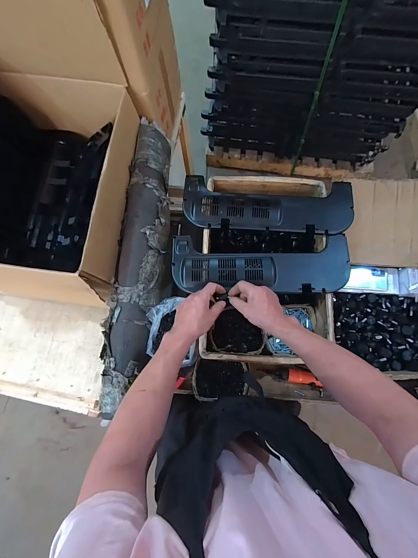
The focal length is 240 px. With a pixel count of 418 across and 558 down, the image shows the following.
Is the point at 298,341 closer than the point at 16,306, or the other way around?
the point at 298,341

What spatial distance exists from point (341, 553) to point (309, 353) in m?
0.29

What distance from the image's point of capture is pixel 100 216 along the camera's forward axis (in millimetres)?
624

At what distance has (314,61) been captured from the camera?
105.2 centimetres

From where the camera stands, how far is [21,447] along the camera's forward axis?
4.620 ft

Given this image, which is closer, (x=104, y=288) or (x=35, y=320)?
(x=104, y=288)

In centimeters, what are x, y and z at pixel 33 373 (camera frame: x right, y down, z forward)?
(-58.4, 32.0, 80.2)

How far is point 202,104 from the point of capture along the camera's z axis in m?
1.91

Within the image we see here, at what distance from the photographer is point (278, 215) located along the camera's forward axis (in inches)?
26.49

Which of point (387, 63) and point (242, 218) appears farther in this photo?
point (387, 63)

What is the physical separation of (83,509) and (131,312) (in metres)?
0.41

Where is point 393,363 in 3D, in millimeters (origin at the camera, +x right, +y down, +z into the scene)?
(531, 246, 663)

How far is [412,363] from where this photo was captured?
2.133 feet

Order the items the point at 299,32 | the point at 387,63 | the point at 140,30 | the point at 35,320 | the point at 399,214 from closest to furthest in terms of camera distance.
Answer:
the point at 140,30 → the point at 399,214 → the point at 35,320 → the point at 299,32 → the point at 387,63

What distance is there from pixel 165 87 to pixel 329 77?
77.5 cm

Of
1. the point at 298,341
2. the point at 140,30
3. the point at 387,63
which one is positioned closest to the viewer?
the point at 298,341

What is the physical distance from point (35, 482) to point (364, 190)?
222.4 centimetres

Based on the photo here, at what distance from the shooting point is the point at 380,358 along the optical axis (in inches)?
25.77

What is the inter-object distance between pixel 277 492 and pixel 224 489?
0.217 ft

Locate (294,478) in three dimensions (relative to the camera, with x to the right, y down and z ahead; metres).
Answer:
(0.100, 0.234, 0.264)

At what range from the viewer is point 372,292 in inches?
28.71

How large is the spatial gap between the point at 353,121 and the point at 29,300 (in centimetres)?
223.3

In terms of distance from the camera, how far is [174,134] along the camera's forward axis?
1.03m
